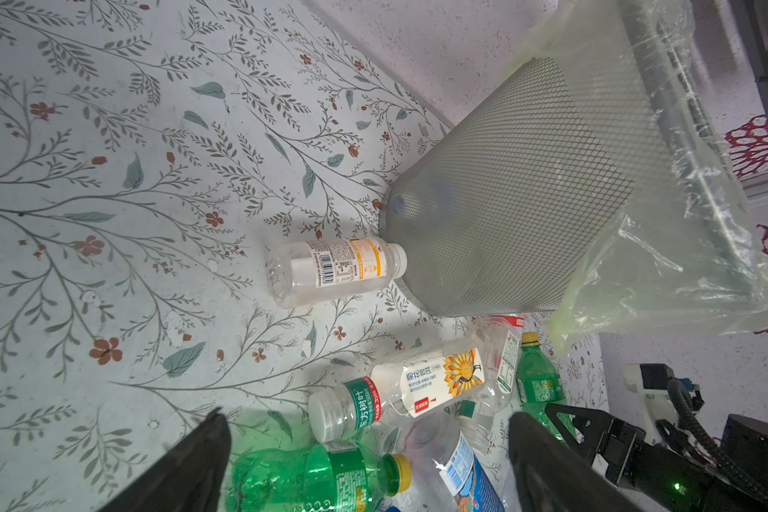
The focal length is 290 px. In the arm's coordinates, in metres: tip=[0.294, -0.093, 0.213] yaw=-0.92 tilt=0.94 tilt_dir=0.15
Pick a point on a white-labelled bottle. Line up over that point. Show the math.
White-labelled bottle: at (320, 270)
Where the gripper would land: (239, 392)
Gap right in the image: about 0.044 m
Gap up in the image: about 0.096 m
Image right, in the arm's axes = (cos(yaw), sin(yaw)) = (cos(-0.92), sin(-0.92)) = (0.606, -0.796)
Image up, in the arm's axes = (-sin(yaw), cos(yaw)) = (0.796, 0.606)
Move = gap right * image right + gap up * image up = 0.044 * (0.606, -0.796) + 0.096 * (0.796, 0.606) = (0.103, 0.023) m
New position = tip + move = (0.294, -0.093) + (0.103, 0.023) = (0.397, -0.070) m
Distance to move = sqrt(0.103^2 + 0.023^2) = 0.106 m
Lined up before the move (within 0.02 m)? 0.106 >= 0.02, so no
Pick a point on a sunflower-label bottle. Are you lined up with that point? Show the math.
Sunflower-label bottle: at (437, 376)
Where the gripper would land: (239, 392)
Gap right in the image: about 0.177 m
Gap up in the image: about 0.008 m
Image right, in the arm's axes = (cos(yaw), sin(yaw)) = (cos(-0.92), sin(-0.92)) = (0.606, -0.796)
Image up, in the arm's axes = (-sin(yaw), cos(yaw)) = (0.796, 0.606)
Move = gap right * image right + gap up * image up = 0.177 * (0.606, -0.796) + 0.008 * (0.796, 0.606) = (0.114, -0.136) m
New position = tip + move = (0.294, -0.093) + (0.114, -0.136) = (0.408, -0.229) m
Distance to move = sqrt(0.114^2 + (-0.136)^2) = 0.177 m
Lined up (within 0.02 m)? 0.177 >= 0.02, so no
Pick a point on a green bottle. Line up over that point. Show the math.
Green bottle: at (325, 484)
Where the gripper would land: (239, 392)
Gap right in the image: about 0.058 m
Gap up in the image: about -0.062 m
Image right, in the arm's axes = (cos(yaw), sin(yaw)) = (cos(-0.92), sin(-0.92)) = (0.606, -0.796)
Image up, in the arm's axes = (-sin(yaw), cos(yaw)) = (0.796, 0.606)
Move = gap right * image right + gap up * image up = 0.058 * (0.606, -0.796) + (-0.062) * (0.796, 0.606) = (-0.014, -0.084) m
New position = tip + move = (0.294, -0.093) + (-0.014, -0.084) = (0.280, -0.177) m
Distance to move = sqrt((-0.014)^2 + (-0.084)^2) = 0.085 m
Lined up before the move (within 0.02 m)? 0.085 >= 0.02, so no
